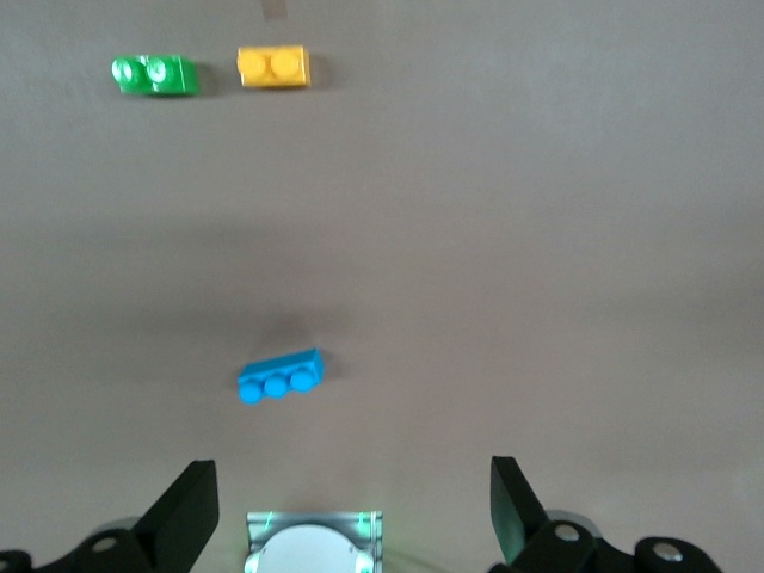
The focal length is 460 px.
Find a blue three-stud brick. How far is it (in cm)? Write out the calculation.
Position in the image: (279, 375)
Edges: (237, 388), (323, 367)
Span in the image = sqrt((323 - 237)^2 + (388 - 367)^2) = 89 px
Actual span: about 10.2 cm
Distance from the camera = focal length * actual span / span in the image = 460 * 10.2 / 89 = 52.7 cm
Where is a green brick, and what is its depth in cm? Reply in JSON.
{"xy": [153, 74], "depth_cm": 42.7}
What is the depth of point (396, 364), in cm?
58.7
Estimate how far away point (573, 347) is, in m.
0.58
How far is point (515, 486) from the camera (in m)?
0.13
